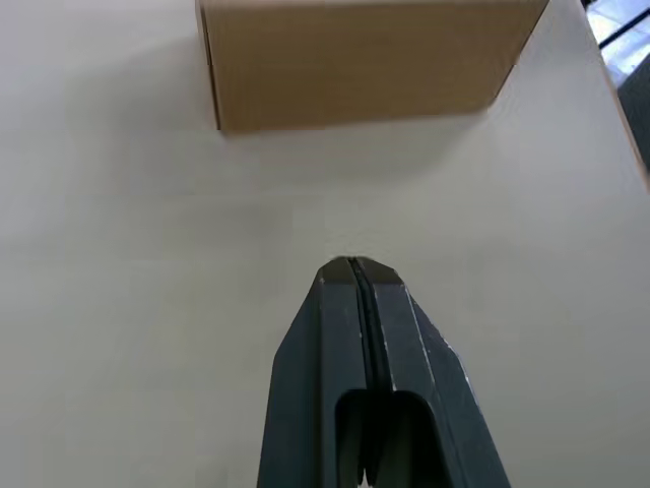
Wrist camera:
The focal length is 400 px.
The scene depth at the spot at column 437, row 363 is 0.06 m.
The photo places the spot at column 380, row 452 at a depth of 0.06 m.
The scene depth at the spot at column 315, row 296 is 0.07 m.
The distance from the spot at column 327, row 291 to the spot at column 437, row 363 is 0.02 m.
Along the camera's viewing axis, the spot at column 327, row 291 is 0.07 m out.
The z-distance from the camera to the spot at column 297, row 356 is 0.06 m.
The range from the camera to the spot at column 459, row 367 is 0.06 m.
